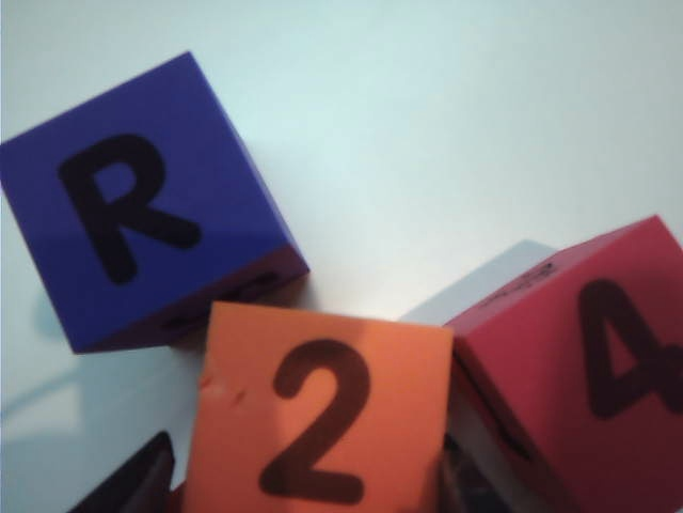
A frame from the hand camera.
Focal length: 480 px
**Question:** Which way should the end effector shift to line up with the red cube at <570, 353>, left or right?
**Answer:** Right

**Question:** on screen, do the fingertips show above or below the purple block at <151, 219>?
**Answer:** Below

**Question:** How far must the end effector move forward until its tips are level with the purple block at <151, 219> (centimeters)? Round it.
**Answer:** 3 centimeters

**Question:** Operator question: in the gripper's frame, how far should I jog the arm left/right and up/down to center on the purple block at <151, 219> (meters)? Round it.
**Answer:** Left by 0.03 meters; up by 0.04 meters

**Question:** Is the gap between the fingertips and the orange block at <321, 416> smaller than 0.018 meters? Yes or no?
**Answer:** Yes

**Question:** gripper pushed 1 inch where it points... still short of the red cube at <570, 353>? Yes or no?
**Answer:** No

